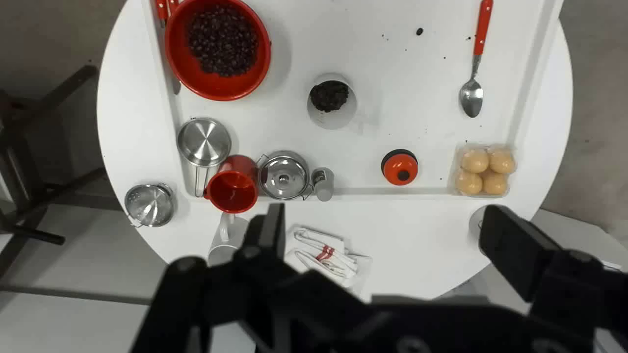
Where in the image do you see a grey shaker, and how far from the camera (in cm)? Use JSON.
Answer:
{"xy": [323, 184], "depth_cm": 69.9}

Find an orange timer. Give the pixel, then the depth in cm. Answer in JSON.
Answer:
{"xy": [400, 168], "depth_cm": 68.5}

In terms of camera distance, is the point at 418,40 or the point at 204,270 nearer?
the point at 204,270

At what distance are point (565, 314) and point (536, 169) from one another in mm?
758

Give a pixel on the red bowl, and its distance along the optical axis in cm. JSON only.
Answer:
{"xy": [205, 84], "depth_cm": 62.6}

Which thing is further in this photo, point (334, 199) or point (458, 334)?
point (334, 199)

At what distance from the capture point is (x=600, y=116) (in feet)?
5.131

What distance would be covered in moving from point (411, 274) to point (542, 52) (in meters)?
0.545

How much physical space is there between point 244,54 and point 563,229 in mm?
1754

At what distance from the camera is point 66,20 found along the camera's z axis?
4.551 feet

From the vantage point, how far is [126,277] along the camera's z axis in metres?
1.233

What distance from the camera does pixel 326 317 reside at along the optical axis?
0.275 ft

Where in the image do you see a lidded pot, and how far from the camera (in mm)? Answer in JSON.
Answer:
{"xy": [283, 175], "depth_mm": 692}

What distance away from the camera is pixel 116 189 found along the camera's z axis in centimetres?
75.6

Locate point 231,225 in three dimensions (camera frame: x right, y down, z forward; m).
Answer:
(-0.181, 0.106, 0.790)

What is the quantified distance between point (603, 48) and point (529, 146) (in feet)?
3.622

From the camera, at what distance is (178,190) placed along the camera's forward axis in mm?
761

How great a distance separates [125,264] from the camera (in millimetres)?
1287

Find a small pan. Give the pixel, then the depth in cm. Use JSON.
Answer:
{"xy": [205, 142], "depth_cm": 69.3}

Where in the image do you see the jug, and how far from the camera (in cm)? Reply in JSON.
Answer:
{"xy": [334, 117], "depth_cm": 67.2}

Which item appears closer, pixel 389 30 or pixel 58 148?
pixel 389 30

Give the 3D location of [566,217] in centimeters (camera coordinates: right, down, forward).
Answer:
(127.9, 20.8, 182.3)

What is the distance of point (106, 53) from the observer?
624 mm
